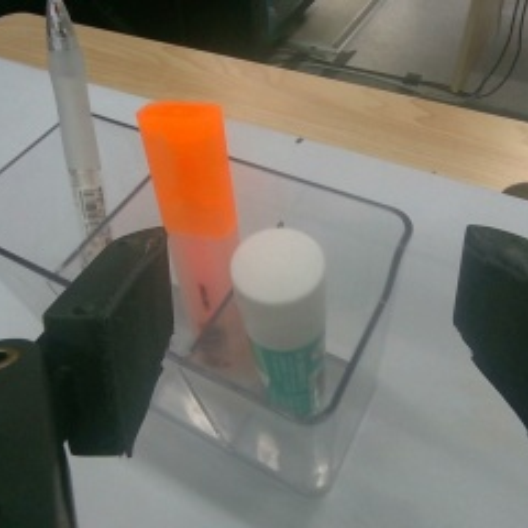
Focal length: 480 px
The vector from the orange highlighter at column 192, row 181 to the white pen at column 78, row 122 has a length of 6 centimetres.
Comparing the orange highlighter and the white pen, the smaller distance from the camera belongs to the orange highlighter.
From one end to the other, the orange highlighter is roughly 7 centimetres.
